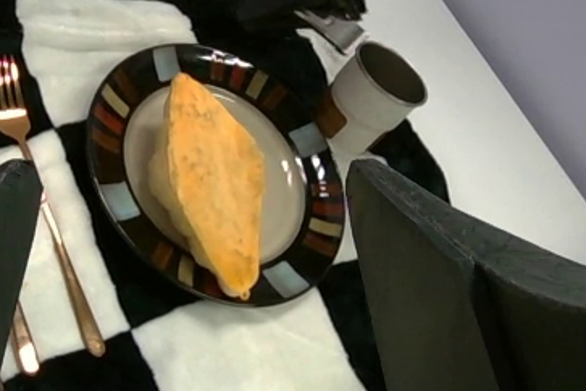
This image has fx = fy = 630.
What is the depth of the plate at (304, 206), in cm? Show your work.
True span ≈ 21.6 cm
Edge pixels: (155, 47), (275, 302)
Span in the image = √((275 - 155)² + (302 - 47)²) = 282 px
Distance from the camera = focal length · true span / span in the image = 630 · 21.6 / 282 = 48.3 cm
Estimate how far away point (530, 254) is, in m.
0.086
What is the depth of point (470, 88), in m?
0.799
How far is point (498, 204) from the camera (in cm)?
67.8
